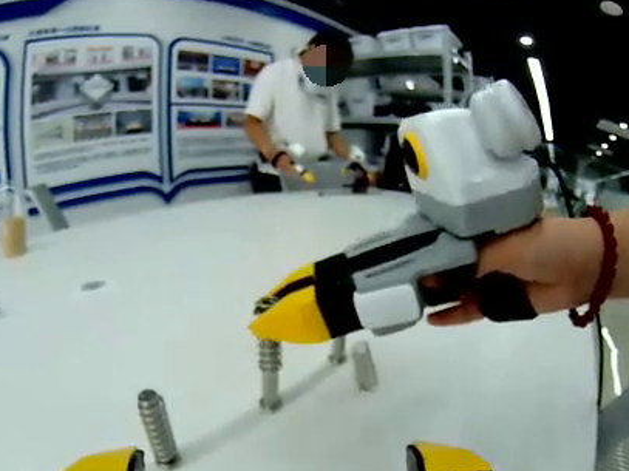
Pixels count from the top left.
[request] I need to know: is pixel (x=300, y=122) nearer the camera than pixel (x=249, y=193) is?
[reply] Yes.
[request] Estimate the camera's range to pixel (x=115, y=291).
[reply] 0.4 meters.
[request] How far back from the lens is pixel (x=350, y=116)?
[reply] 2.7 meters.
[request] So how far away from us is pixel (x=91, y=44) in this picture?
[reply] 1.5 meters.
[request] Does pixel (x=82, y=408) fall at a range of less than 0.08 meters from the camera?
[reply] No.
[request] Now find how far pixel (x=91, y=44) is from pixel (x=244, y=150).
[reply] 1.5 meters.
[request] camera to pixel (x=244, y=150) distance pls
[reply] 2.6 meters.
